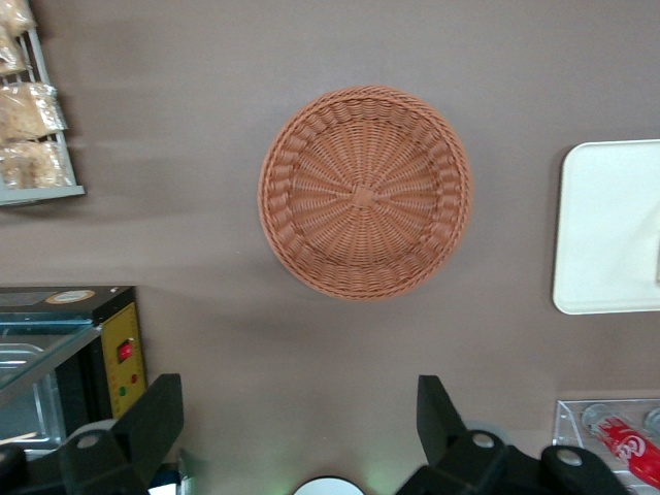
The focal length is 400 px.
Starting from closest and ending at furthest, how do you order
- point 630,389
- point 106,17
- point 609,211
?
1. point 106,17
2. point 609,211
3. point 630,389

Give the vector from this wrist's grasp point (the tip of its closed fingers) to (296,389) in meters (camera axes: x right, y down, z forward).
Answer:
(-0.049, 0.178, 0.510)

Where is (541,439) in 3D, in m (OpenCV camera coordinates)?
(0.364, 0.325, 0.691)

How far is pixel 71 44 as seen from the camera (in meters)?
0.560

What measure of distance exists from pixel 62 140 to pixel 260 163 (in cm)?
27.8

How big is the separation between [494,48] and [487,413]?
57.5cm

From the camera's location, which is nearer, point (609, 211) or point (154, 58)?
point (154, 58)

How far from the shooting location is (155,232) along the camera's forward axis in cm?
61.7

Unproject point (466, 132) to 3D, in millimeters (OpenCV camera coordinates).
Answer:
(196, -176, 584)

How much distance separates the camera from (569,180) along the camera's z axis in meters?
0.595

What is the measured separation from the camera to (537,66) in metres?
0.564

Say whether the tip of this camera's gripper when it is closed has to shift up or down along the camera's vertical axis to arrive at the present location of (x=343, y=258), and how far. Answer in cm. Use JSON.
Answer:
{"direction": "up", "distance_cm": 4.4}

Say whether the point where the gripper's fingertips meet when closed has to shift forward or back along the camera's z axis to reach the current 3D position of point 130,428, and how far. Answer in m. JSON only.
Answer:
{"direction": "back", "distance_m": 0.051}

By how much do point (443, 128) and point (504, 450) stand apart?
1.597 ft

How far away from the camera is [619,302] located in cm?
63.6

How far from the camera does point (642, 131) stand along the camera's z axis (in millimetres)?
582

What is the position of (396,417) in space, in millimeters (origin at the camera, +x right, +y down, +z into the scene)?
(109, 282, 684)

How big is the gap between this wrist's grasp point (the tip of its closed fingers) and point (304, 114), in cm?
43.1

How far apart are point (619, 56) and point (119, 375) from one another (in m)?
0.846

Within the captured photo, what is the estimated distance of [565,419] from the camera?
2.230 feet

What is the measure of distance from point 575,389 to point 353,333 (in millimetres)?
391

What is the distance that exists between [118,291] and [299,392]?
0.330 meters

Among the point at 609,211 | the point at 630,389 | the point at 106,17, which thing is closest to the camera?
the point at 106,17

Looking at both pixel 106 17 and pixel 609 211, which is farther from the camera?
pixel 609 211

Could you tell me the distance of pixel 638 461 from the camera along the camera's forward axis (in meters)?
0.573

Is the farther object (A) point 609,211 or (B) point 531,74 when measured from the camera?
(A) point 609,211

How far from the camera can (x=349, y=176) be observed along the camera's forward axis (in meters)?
0.584
